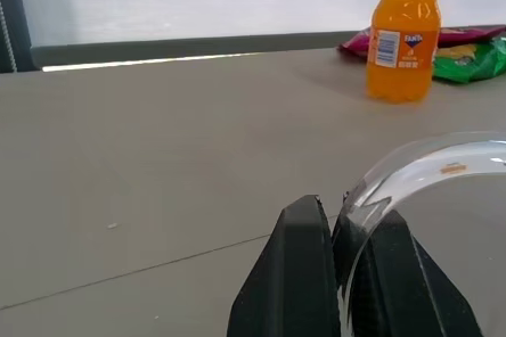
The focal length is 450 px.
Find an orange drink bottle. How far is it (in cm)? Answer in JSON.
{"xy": [405, 9], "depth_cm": 39.9}
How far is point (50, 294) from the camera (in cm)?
17.6
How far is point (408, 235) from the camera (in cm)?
7.5
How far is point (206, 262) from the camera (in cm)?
19.5
